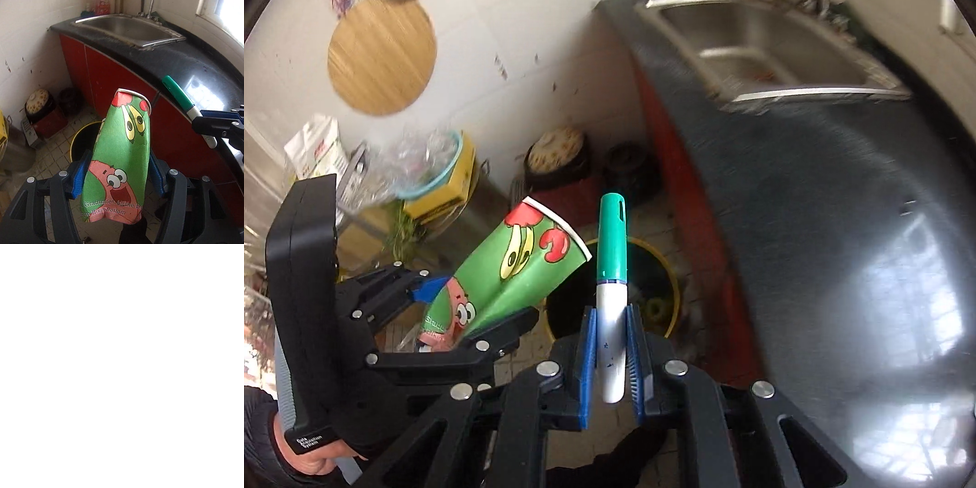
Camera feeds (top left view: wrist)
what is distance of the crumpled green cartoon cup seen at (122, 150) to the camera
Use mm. 81 mm
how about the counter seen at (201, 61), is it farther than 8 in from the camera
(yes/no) Yes
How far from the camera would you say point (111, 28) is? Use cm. 53.9 cm
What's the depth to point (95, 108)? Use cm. 84.3 cm
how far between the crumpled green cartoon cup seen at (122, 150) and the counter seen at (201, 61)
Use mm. 400 mm
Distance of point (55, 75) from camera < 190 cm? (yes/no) Yes
